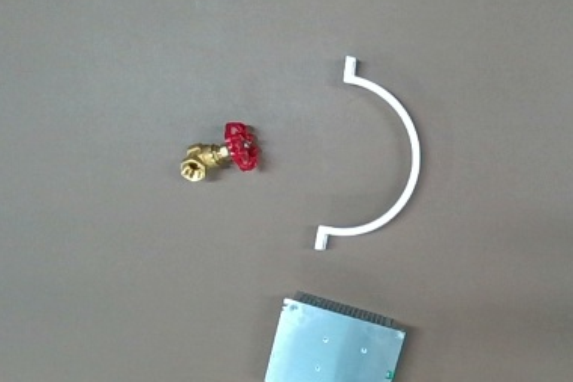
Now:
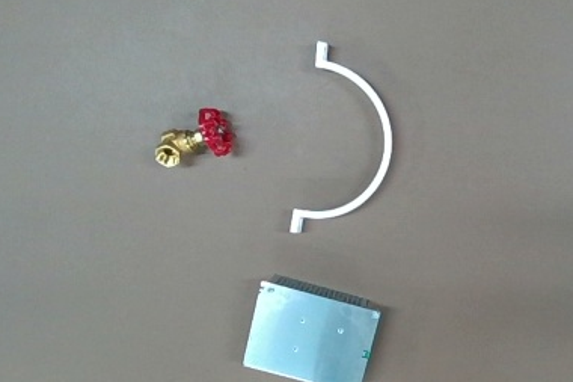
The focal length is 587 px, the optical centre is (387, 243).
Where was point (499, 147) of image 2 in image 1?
[530, 165]
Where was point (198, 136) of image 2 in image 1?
[224, 151]
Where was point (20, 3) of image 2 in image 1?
[50, 16]
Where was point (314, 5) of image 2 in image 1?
[343, 19]
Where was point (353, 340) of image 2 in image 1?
[377, 360]
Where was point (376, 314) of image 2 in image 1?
[400, 334]
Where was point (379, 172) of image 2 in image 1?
[406, 190]
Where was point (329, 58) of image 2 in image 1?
[357, 73]
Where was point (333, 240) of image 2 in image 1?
[358, 258]
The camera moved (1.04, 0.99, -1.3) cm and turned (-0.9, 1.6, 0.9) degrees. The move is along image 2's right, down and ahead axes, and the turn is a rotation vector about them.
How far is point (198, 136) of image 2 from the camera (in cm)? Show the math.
Match in image 1: (224, 151)
Lens distortion: small
Corrected for the turn = (224, 151) rotated by (0.9, -1.6, -0.9) degrees = (204, 143)
Disparity in y = 143 - 136 = 7 px, too small to triangulate
Depth ~ 60.4 cm
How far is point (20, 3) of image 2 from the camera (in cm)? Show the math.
Match in image 1: (50, 16)
Lens distortion: small
Corrected for the turn = (50, 16) rotated by (0.9, -1.6, -0.9) degrees = (22, 7)
Disparity in y = 7 - 3 = 4 px, too small to triangulate
Depth ~ 60.4 cm
